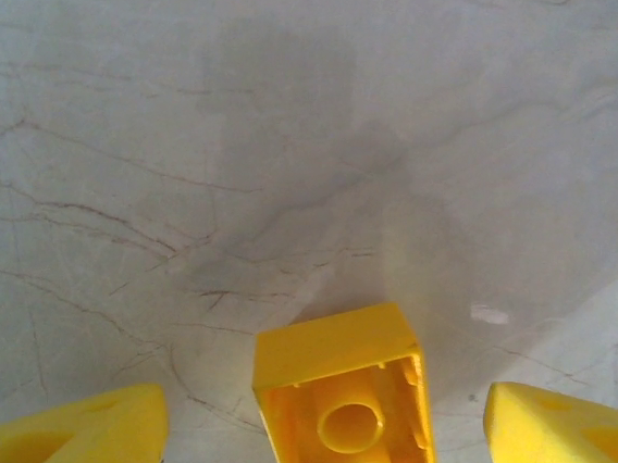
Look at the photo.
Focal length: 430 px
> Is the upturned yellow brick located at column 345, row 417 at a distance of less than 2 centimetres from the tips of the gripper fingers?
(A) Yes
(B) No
(A) Yes
